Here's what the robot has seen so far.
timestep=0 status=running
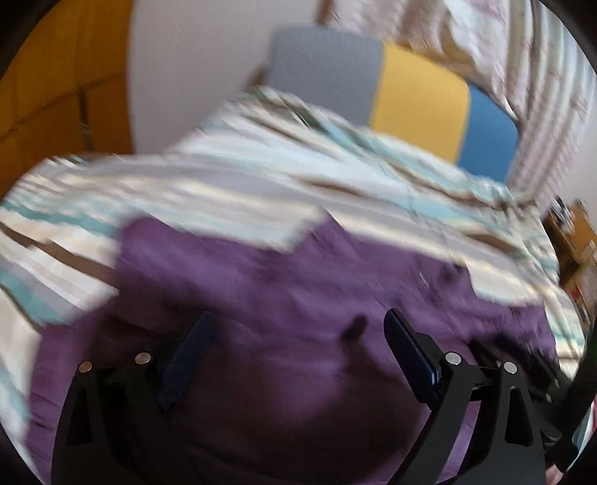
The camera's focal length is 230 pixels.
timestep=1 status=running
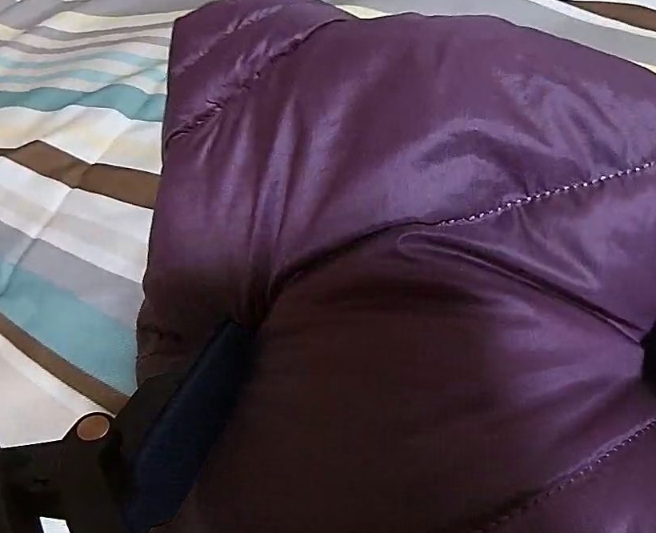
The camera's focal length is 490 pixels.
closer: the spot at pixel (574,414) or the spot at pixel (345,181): the spot at pixel (574,414)
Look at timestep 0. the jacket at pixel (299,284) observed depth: 0.161 m
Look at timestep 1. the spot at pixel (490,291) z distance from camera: 0.097 m
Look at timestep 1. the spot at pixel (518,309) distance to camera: 0.095 m
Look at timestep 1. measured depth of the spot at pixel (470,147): 0.101 m
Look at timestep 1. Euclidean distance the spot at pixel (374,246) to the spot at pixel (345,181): 0.015 m
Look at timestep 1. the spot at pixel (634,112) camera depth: 0.099 m
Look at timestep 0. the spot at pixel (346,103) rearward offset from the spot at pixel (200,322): 0.548 m
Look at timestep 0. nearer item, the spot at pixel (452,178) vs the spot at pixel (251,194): the spot at pixel (251,194)
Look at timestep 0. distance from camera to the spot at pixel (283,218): 0.240 m
